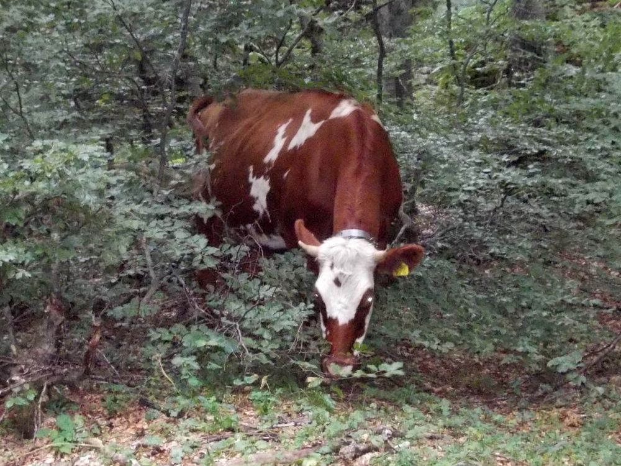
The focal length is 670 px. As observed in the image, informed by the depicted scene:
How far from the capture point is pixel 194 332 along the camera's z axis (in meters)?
4.27

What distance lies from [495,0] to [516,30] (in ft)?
1.44

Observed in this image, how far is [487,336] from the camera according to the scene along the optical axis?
18.8ft

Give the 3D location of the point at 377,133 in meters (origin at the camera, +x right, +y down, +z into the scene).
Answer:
(0.56, -0.83, 5.56)

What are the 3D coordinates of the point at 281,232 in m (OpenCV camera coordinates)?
(-0.27, 0.00, 6.02)

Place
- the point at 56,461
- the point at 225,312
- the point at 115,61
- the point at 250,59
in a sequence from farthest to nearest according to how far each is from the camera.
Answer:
the point at 250,59 > the point at 115,61 > the point at 225,312 > the point at 56,461

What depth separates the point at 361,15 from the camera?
319 inches

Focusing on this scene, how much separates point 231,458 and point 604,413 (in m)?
2.82

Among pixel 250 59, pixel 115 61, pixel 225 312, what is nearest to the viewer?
pixel 225 312

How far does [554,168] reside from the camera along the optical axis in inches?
263

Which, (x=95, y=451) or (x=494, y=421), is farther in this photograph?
(x=494, y=421)

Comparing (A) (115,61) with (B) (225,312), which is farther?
(A) (115,61)

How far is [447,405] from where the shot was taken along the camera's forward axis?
457 centimetres

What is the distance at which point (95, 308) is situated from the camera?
4871 mm

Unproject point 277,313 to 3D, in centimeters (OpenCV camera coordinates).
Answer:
(-21, 51, 427)

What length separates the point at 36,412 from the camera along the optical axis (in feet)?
11.8

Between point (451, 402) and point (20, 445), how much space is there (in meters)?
2.95

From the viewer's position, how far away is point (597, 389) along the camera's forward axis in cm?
501

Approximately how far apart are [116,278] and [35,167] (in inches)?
56.5

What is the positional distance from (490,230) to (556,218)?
63cm

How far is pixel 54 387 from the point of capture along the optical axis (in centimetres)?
378

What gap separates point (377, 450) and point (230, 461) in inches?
29.6

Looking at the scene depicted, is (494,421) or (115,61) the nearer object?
(494,421)
